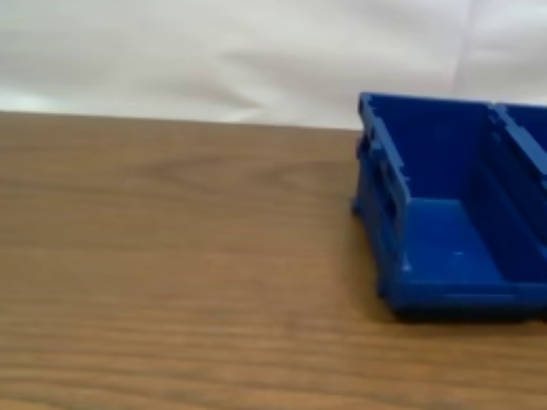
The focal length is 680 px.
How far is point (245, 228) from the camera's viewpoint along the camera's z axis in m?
0.472

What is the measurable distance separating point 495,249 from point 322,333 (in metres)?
0.143

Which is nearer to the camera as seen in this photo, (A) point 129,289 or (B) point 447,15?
(A) point 129,289

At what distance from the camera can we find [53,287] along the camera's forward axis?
403 mm

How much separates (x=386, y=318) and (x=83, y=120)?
13.41 inches

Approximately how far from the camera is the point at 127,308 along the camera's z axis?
390mm

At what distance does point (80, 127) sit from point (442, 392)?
38.7 cm

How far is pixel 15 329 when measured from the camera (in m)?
0.368

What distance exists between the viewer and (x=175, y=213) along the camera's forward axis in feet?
1.582

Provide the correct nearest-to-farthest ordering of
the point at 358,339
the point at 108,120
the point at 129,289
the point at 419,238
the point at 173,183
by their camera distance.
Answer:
the point at 358,339 → the point at 129,289 → the point at 419,238 → the point at 173,183 → the point at 108,120

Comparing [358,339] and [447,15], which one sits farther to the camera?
[447,15]

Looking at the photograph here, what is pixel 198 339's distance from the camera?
1.213 feet

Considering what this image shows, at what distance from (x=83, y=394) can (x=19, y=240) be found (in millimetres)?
145

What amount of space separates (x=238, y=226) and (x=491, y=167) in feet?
0.585

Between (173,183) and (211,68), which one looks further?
(211,68)

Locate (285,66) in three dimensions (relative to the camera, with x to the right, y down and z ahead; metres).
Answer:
(0.011, -0.118, 0.588)

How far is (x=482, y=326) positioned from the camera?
0.393 metres

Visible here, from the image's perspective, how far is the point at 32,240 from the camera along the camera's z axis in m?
0.441

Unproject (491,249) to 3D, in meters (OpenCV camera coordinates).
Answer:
(0.149, 0.030, 0.453)

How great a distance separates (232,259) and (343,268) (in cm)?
7.2

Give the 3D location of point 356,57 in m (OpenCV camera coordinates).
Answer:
(0.072, -0.125, 0.585)

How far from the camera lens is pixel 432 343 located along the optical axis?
1.244 feet

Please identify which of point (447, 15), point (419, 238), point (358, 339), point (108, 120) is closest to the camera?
point (358, 339)
